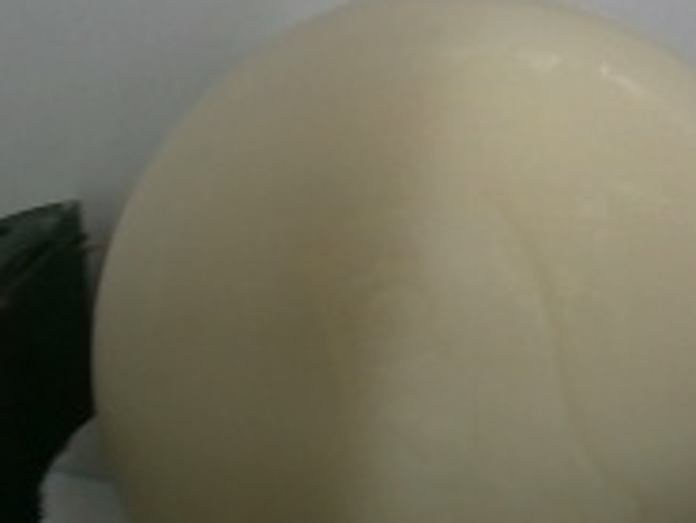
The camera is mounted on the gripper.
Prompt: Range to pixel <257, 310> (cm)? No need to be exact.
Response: 7

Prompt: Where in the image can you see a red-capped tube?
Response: Not in the image

